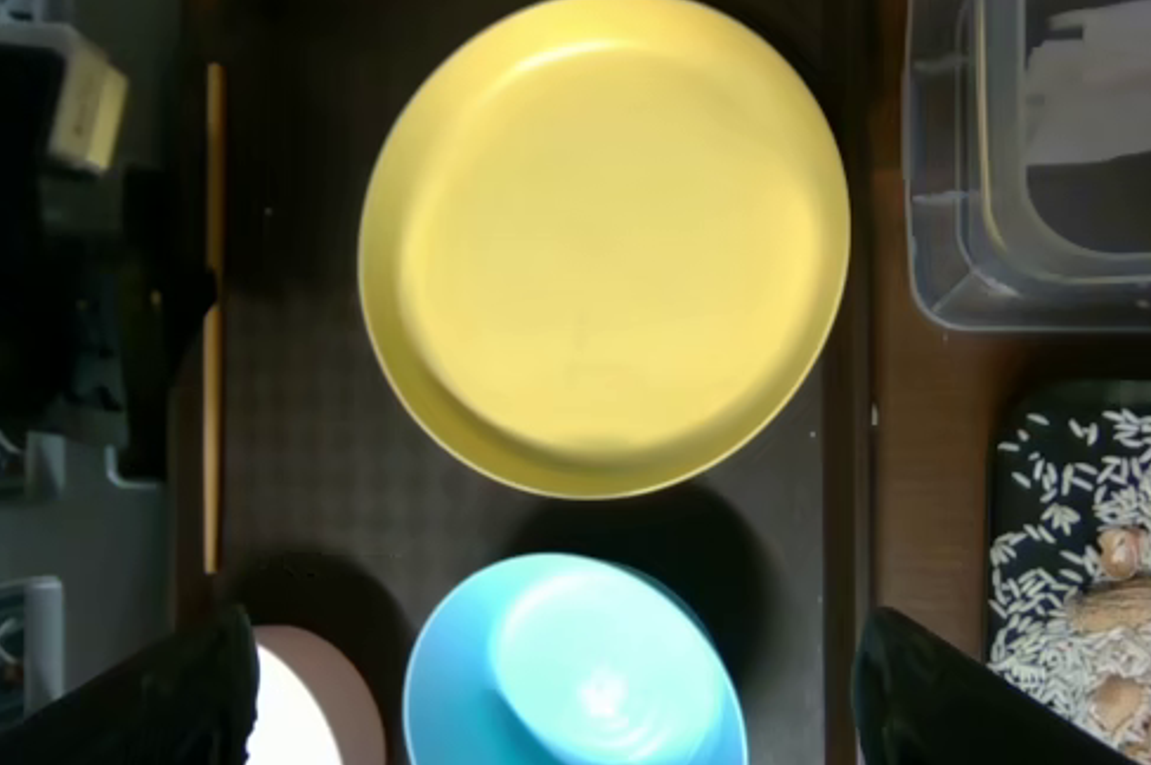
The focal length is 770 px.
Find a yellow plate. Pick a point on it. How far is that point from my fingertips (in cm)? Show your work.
Where the fingertips would meet: at (544, 674), depth ≈ 9.5 cm
Yellow plate: at (603, 234), depth ≈ 29.3 cm
Ahead = object depth − fingertip depth = 29.3 − 9.5 = 19.8 cm
Right of the fingertips ≈ 2.2 cm
Down from the fingertips ≈ -9.5 cm
Straight-line distance = √(ahead² + right² + down²) = √(19.8² + 2.2² + (-9.5)²) = 22.1 cm
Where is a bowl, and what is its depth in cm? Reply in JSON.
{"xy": [570, 695], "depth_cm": 29.6}
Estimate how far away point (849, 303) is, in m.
0.266
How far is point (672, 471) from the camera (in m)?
0.271
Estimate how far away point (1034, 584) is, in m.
0.246
